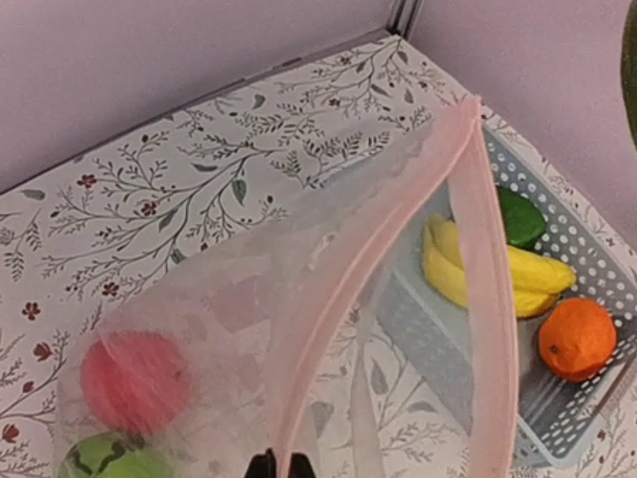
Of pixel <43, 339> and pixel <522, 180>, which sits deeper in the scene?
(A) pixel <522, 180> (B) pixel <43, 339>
A
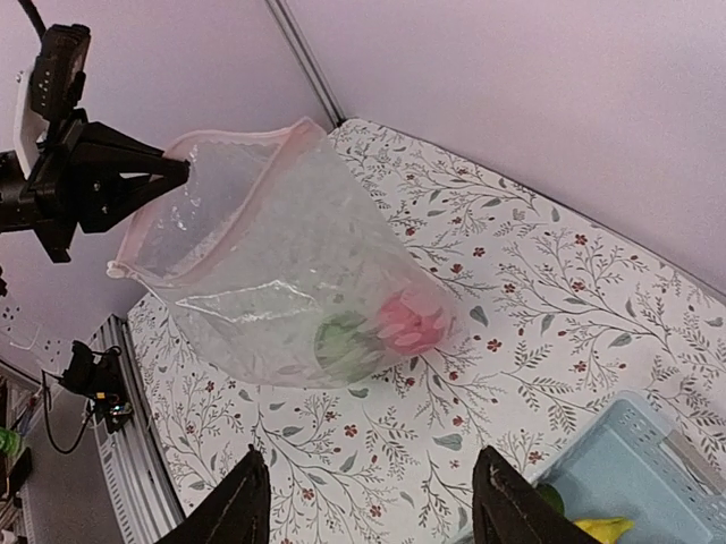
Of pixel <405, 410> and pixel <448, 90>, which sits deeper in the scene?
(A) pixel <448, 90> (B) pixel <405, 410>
A
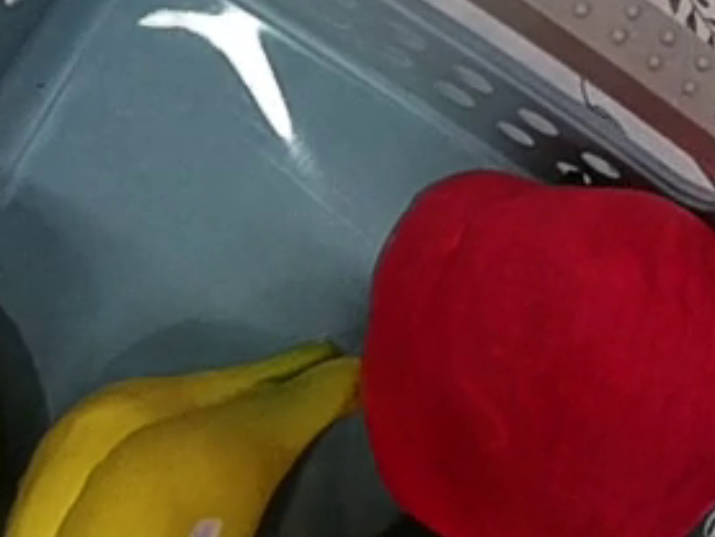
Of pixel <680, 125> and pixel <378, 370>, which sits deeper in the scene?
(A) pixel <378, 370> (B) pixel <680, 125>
A
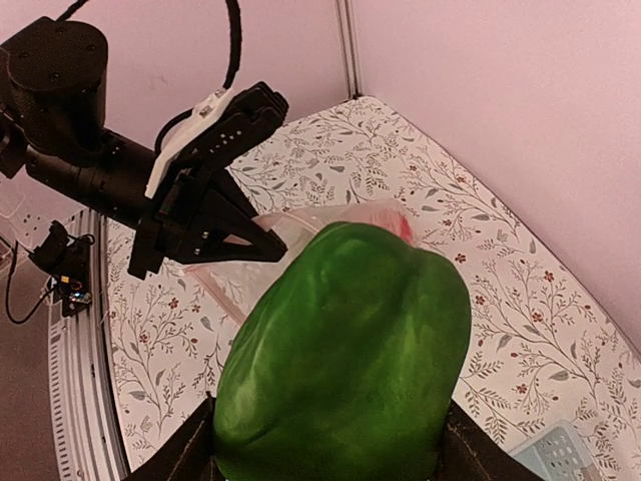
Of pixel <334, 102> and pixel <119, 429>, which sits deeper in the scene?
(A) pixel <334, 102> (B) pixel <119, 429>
A
